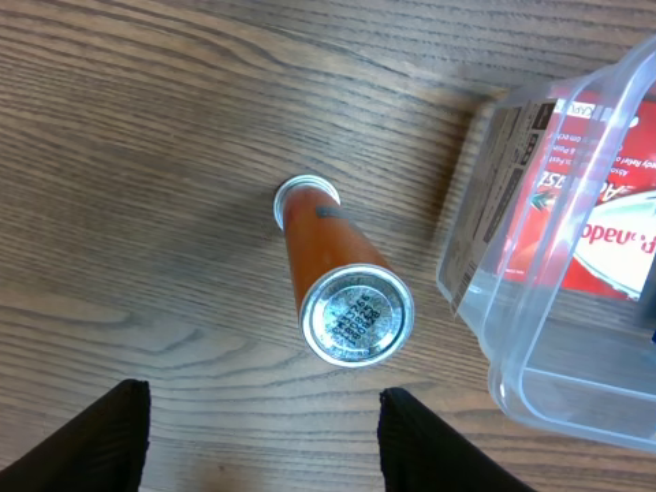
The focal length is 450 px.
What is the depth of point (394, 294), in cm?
11.2
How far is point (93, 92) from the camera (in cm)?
21.9
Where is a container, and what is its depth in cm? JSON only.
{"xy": [586, 383], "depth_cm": 18.4}
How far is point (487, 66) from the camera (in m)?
0.214
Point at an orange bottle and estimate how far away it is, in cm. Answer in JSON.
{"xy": [353, 299], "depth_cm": 11.3}
